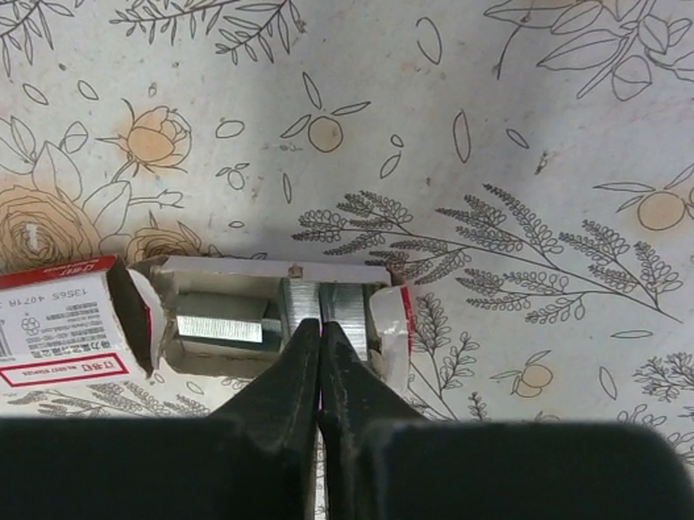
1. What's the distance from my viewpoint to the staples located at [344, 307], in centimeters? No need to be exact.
15
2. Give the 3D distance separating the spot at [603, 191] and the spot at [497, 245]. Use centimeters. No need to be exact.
3
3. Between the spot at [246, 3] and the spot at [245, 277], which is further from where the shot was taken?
spot at [245, 277]
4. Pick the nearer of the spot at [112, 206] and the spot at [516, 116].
spot at [516, 116]
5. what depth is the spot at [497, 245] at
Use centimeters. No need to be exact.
14
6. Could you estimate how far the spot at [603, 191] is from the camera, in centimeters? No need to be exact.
14
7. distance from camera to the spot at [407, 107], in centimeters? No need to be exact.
13
